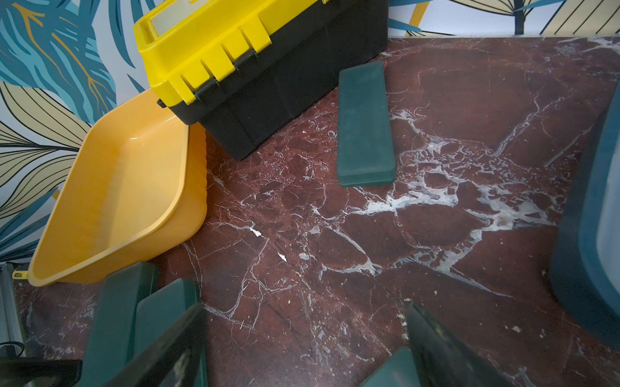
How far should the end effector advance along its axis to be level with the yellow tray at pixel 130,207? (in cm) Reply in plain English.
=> Measured along the approach axis, the fingertips are short of the yellow tray at pixel 130,207 by 27.7 centimetres.
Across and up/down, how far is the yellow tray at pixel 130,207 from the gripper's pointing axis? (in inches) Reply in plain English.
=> In the gripper frame, pointing the fingers straight at the yellow tray at pixel 130,207 calls for a shift of 12.6 inches to the left and 4.5 inches down.
